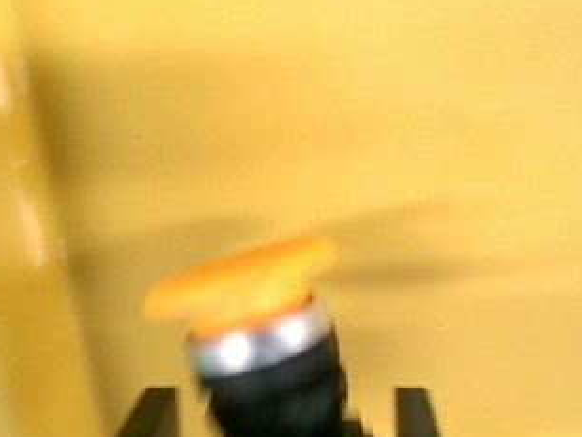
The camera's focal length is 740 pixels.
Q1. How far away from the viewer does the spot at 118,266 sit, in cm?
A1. 19.7 cm.

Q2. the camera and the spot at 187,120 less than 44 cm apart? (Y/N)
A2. Y.

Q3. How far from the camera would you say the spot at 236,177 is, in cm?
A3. 18.7 cm.

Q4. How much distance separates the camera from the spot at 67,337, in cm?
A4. 19.8 cm.

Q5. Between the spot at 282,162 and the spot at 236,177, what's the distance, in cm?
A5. 1.2 cm.

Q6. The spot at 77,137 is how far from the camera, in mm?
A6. 181 mm.

